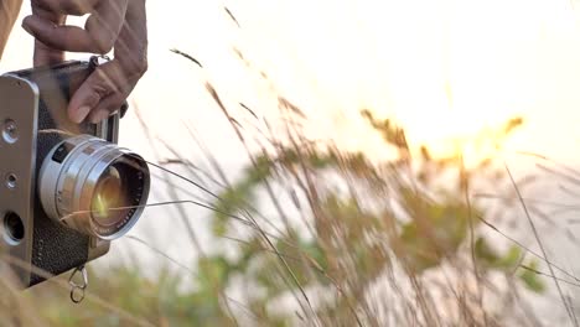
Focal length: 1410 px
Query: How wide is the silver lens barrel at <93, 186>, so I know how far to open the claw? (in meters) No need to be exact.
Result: 0.05 m
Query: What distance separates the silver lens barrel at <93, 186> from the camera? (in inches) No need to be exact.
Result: 30 in
